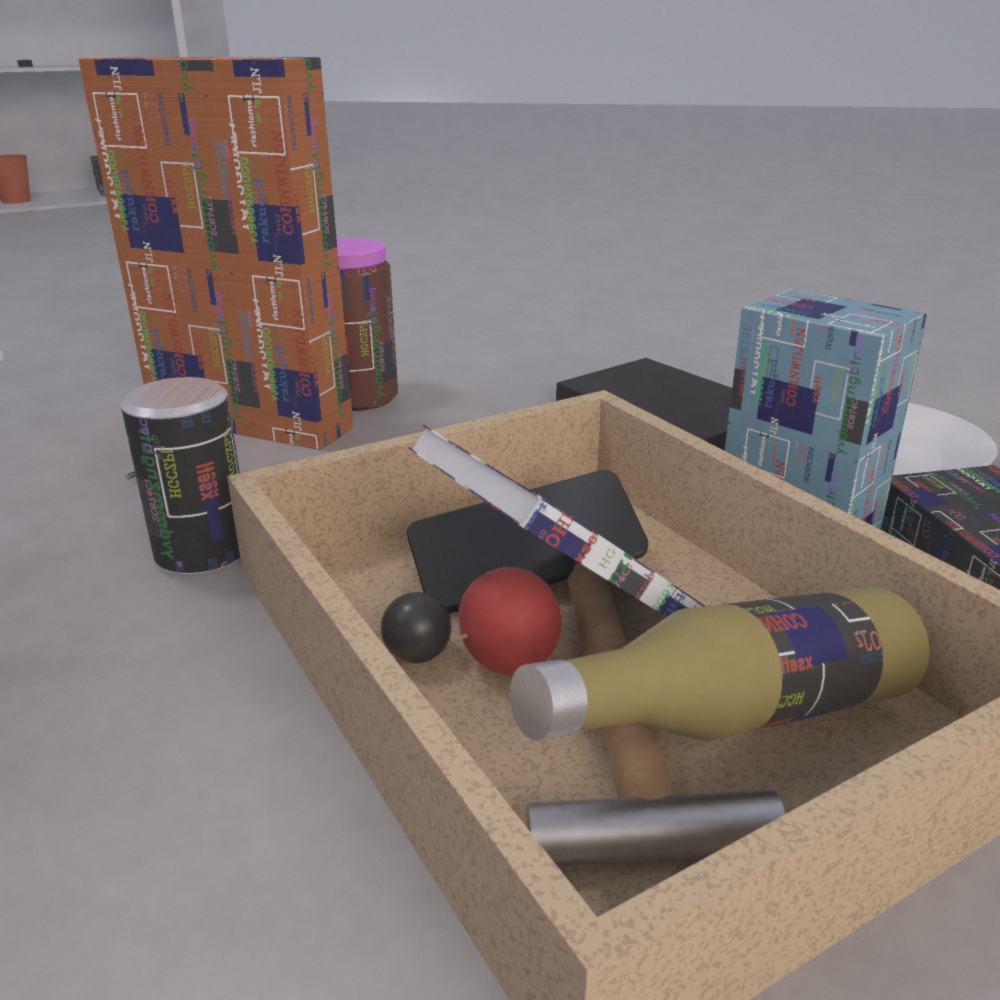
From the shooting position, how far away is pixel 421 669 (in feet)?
1.69

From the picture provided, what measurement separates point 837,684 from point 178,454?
40.6 centimetres

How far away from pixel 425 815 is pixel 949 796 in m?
0.21

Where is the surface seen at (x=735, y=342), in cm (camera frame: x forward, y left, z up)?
(106.4, -27.9, 18.6)

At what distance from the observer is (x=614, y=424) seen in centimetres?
68.9

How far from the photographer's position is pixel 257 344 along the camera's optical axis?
30.45 inches

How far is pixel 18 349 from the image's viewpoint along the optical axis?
1060 mm

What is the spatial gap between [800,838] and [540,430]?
408 mm

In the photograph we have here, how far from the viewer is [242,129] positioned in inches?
27.13

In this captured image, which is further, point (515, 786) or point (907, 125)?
point (907, 125)

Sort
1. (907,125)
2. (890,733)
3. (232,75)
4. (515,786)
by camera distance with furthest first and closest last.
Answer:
1. (907,125)
2. (232,75)
3. (890,733)
4. (515,786)

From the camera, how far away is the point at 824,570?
0.54 m

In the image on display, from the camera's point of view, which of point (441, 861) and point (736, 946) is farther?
point (441, 861)

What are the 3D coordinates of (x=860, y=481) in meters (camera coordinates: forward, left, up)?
(0.592, -0.237, 0.012)

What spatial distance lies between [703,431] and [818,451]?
0.18 meters

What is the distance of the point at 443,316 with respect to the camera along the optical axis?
117.0 cm

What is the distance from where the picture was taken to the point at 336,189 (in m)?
2.13
